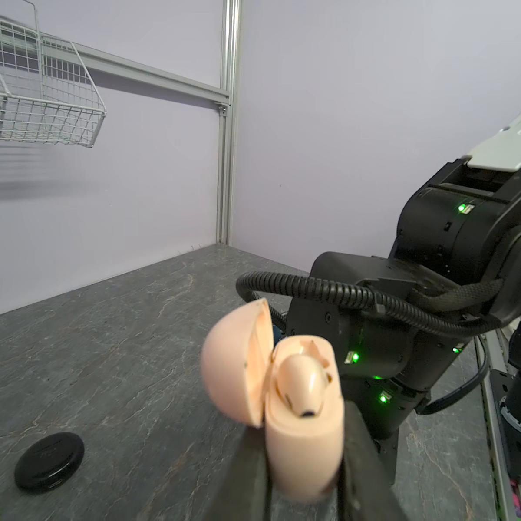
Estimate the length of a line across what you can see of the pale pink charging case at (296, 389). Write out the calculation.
Physical size ≈ 2.6 cm
Edge pixels: (248, 425), (335, 361)
Size in pixels = sqrt((335 - 248)^2 + (425 - 361)^2) = 108 px
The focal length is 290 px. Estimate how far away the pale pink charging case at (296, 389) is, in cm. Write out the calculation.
Depth = focal length * physical size / size in pixels = 290 * 2.6 / 108 = 7.0 cm
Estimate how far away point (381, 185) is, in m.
0.712
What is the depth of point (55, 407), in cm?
33.3
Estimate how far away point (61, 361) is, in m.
0.395
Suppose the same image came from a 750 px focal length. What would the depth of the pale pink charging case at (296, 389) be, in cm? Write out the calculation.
Depth = focal length * physical size / size in pixels = 750 * 2.6 / 108 = 18.1 cm
